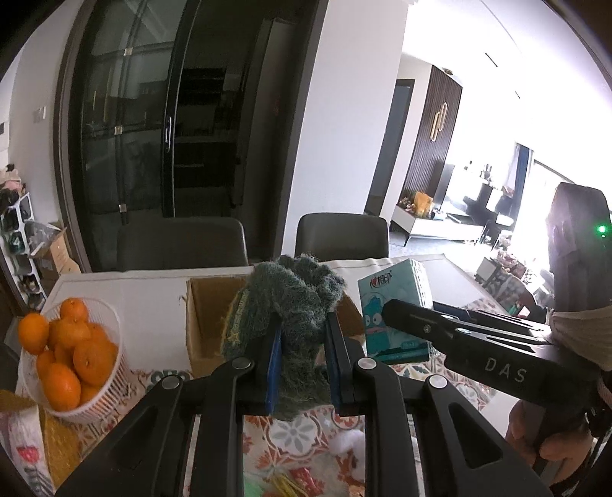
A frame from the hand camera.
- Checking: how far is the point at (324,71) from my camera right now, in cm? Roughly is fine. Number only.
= 101
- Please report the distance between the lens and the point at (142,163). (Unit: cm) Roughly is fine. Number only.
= 107
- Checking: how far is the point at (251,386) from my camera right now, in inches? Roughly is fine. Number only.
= 3
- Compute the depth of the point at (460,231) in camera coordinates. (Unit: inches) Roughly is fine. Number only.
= 114
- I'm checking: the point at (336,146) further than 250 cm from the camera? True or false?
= False
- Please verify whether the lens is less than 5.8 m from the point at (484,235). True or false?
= True
